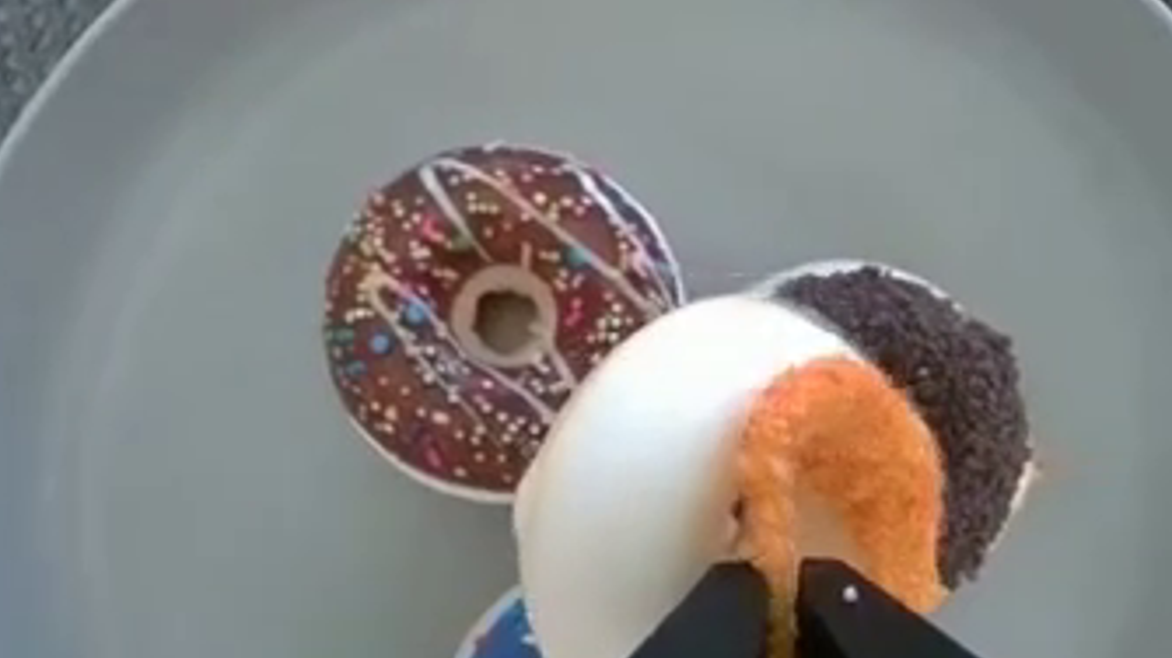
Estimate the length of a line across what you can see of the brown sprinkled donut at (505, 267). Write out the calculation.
Real size ≈ 4.7 cm
Edges: (364, 433), (594, 169)
Apparent size = √((594 − 364)² + (433 − 169)²) = 350 px
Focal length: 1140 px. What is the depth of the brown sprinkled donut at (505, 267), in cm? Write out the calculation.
Depth = focal length × real size / apparent size = 1140 × 4.7 / 350 = 15.3 cm
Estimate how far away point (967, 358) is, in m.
0.149
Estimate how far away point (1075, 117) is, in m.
0.169
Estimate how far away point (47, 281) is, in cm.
15.0
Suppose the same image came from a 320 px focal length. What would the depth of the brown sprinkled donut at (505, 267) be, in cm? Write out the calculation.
Depth = focal length × real size / apparent size = 320 × 4.7 / 350 = 4.3 cm
